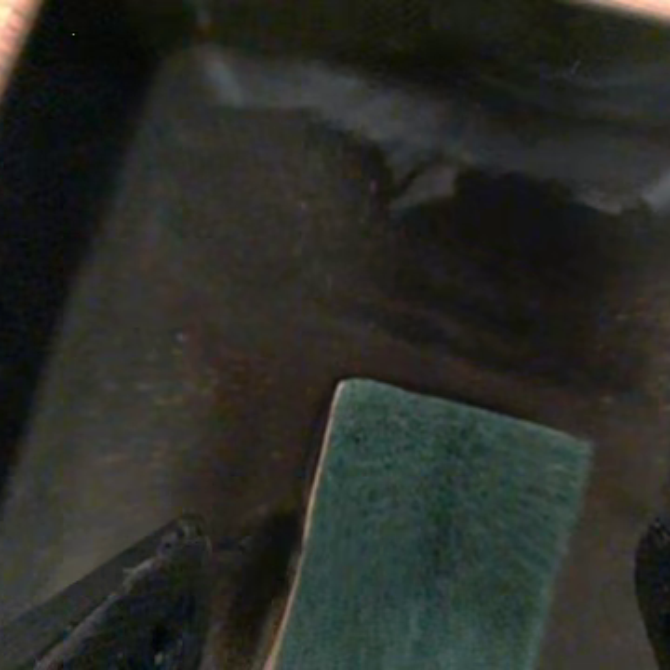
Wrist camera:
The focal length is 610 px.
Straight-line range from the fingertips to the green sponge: 5 cm.
